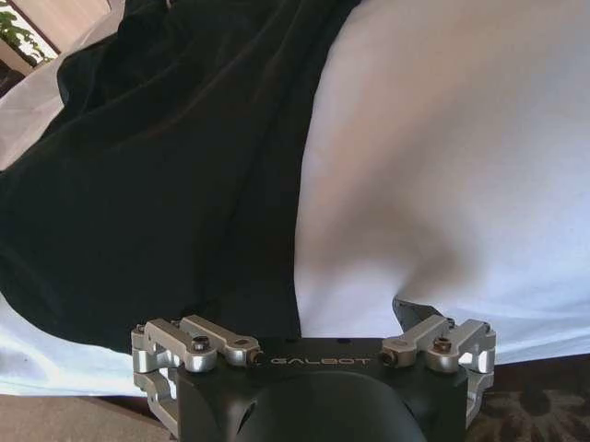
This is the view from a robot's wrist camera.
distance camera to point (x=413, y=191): 0.17 metres
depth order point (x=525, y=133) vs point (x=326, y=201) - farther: point (x=326, y=201)
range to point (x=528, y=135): 0.16 metres
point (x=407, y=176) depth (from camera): 0.17 metres
